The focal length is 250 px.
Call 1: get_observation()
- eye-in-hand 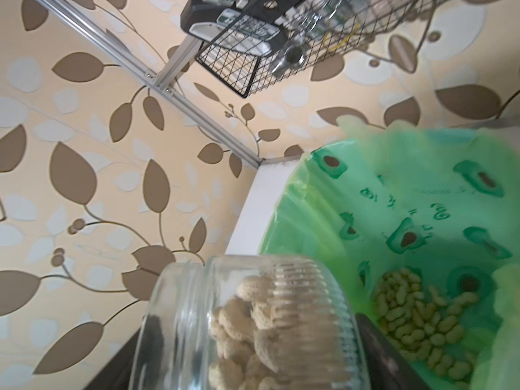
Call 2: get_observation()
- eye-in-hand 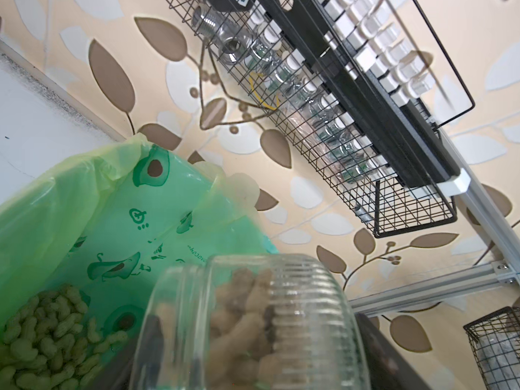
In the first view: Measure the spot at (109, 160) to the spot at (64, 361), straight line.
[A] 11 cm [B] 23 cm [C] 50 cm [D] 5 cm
C
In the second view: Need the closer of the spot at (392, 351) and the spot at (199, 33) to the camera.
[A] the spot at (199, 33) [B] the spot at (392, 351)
B
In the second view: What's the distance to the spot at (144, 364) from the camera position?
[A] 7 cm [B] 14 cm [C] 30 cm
A
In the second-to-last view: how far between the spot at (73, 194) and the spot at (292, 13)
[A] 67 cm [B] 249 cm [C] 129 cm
A
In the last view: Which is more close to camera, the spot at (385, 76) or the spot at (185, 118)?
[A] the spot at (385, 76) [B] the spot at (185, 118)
A
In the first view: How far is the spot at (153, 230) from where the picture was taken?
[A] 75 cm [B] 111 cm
A
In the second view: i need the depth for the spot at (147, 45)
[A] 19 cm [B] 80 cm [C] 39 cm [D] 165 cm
C
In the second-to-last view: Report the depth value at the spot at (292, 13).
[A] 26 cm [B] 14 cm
A
